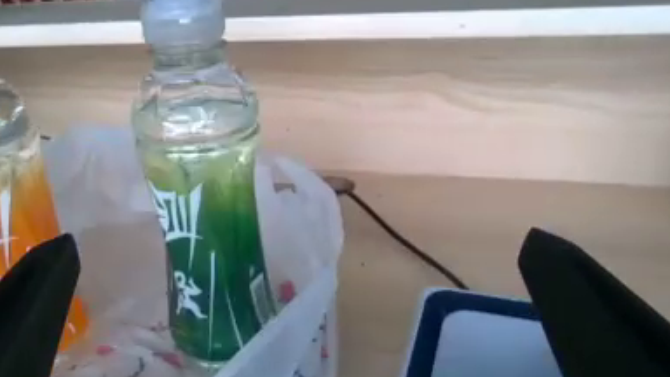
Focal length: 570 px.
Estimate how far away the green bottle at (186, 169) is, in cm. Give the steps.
Physical size ≈ 6.3 cm
Endpoints: (145, 173), (254, 164)
Size in the image = √((254 − 145)² + (173 − 164)²) = 109 px
Distance = focal length × physical size ÷ size in the image = 570 × 6.3 ÷ 109 = 32.9 cm
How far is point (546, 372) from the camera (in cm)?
29.8
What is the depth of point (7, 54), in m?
0.722
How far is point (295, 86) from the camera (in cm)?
63.4
